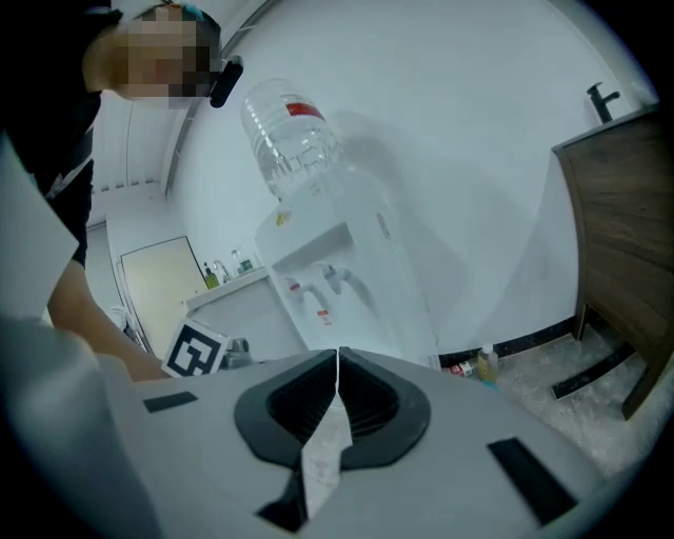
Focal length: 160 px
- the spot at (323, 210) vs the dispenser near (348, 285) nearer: The spot at (323, 210).
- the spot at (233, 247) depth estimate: 92.5 cm.
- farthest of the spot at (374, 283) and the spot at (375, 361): The spot at (374, 283).
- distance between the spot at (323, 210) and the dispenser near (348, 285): 15.2 cm.
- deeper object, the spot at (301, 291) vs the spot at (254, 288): The spot at (254, 288).
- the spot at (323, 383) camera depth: 8.5 cm.
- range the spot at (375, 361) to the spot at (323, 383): 3.5 cm.
